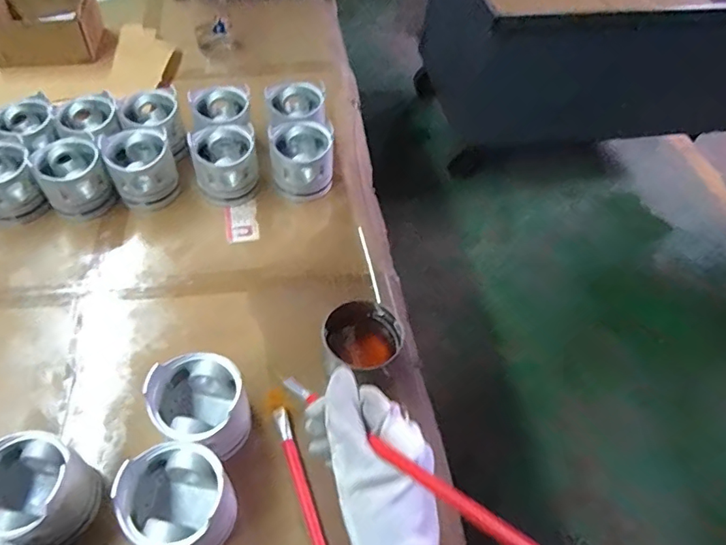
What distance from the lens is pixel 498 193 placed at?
213.5 centimetres

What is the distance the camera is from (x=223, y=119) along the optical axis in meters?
0.886

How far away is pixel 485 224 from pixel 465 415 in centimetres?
78.4

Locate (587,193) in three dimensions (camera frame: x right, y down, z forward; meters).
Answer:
(0.866, -0.305, 2.039)

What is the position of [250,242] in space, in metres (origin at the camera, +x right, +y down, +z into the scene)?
(-0.187, -0.049, 0.825)

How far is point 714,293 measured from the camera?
1.909 m

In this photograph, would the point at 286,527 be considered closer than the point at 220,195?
Yes

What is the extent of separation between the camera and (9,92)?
3.350 feet

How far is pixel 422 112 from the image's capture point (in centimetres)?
234.0

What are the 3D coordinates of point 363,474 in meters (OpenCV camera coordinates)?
(0.000, 0.128, 0.322)

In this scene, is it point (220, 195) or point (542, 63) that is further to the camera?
point (542, 63)

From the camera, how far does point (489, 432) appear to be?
180.7cm

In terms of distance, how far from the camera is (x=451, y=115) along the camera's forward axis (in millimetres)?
2242

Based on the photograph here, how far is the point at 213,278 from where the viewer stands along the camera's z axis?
76.7cm

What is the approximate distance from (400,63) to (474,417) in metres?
1.681

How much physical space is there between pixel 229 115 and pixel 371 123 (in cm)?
164.7

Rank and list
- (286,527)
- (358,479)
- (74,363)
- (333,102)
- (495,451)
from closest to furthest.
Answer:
(358,479), (286,527), (74,363), (333,102), (495,451)

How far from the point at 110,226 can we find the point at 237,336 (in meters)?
0.320

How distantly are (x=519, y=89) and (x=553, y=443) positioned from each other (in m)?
1.320

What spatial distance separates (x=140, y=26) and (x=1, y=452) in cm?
104.3

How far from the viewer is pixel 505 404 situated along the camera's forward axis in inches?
71.41

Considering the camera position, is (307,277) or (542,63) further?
(542,63)

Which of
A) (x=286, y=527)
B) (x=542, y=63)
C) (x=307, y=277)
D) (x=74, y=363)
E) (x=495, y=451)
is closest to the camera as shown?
(x=286, y=527)
